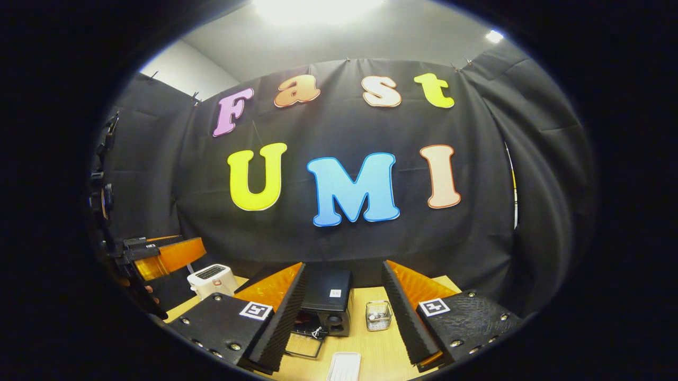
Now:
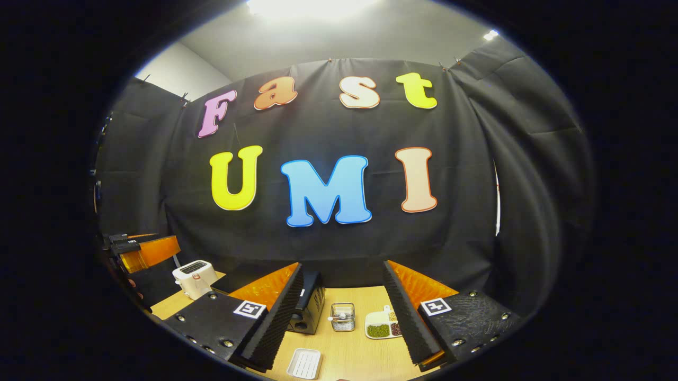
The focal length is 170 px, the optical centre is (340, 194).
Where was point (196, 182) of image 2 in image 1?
[212, 181]
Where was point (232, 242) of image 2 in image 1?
[252, 244]
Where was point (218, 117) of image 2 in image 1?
[235, 115]
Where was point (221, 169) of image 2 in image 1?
[240, 167]
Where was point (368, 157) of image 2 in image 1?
[395, 154]
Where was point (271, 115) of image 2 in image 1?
[294, 112]
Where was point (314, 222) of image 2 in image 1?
[342, 221]
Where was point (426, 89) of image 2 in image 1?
[443, 89]
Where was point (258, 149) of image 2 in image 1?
[282, 147]
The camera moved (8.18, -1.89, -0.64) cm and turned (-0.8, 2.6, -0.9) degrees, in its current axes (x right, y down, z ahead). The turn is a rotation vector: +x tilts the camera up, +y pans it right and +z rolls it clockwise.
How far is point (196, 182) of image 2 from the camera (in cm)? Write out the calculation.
In image 1: (212, 181)
Lens distortion: too large to triangulate
Depth ~ 66.1 cm
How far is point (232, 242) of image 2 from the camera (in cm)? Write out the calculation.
In image 1: (252, 244)
Lens distortion: too large to triangulate
Depth ~ 66.3 cm
